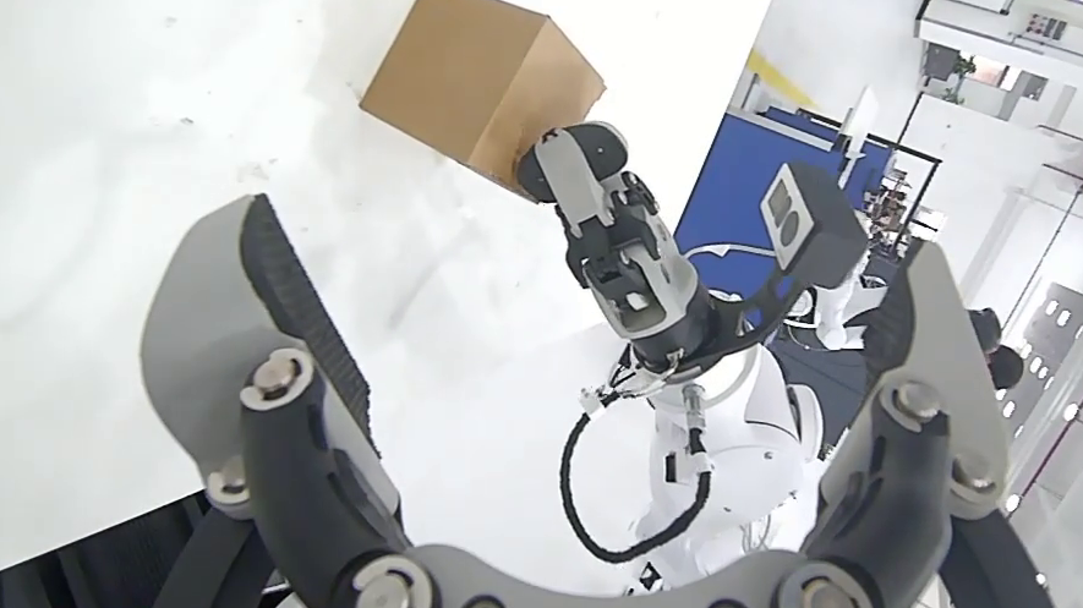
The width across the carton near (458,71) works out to 10 cm.
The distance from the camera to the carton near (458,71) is 29 cm.
